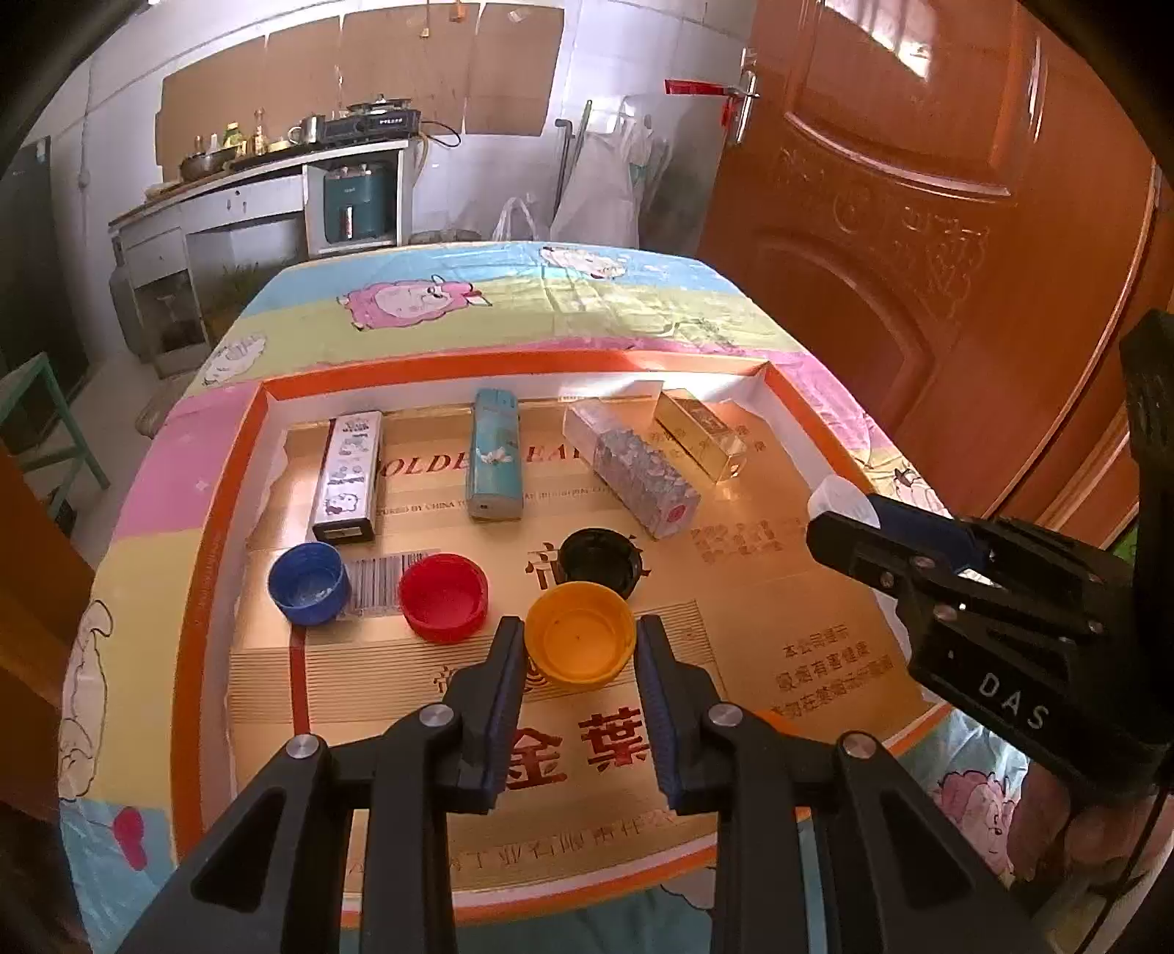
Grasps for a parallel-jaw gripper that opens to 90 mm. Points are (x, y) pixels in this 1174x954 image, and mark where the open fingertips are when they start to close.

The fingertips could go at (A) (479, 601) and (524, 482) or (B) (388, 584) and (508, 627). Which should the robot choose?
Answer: B

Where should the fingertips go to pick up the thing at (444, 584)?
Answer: [[374, 619], [518, 593]]

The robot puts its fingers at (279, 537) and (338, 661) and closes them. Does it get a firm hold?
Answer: Yes

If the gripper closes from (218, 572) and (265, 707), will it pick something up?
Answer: No

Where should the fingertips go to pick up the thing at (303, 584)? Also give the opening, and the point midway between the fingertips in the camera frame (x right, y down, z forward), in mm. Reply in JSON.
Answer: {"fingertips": [[258, 627], [368, 550]], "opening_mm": 53, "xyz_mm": [-99, 27, 142]}

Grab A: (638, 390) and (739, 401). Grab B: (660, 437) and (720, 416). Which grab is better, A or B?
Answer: B

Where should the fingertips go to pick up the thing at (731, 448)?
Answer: [[652, 437], [731, 420]]

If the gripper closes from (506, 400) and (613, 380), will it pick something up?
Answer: No

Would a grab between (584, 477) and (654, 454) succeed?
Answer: Yes

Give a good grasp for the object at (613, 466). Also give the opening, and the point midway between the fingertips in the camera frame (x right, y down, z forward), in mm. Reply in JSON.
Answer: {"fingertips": [[569, 489], [666, 446]], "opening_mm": 60, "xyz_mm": [18, -22, 206]}

